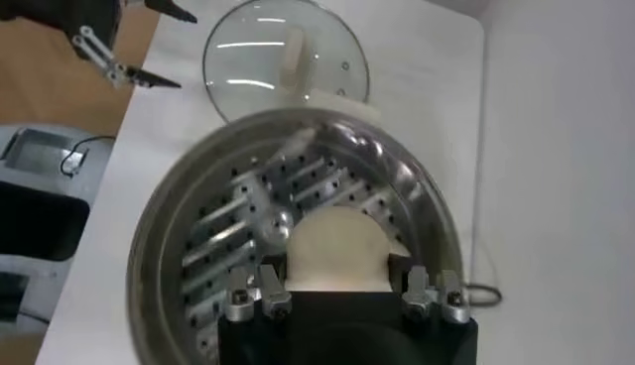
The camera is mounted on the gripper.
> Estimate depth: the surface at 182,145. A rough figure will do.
48 centimeters
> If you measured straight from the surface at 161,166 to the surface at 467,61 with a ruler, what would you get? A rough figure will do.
58 centimeters
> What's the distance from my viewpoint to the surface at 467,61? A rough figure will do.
62 centimeters
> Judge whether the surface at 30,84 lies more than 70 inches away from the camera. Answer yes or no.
no
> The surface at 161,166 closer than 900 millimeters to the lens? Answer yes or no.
yes
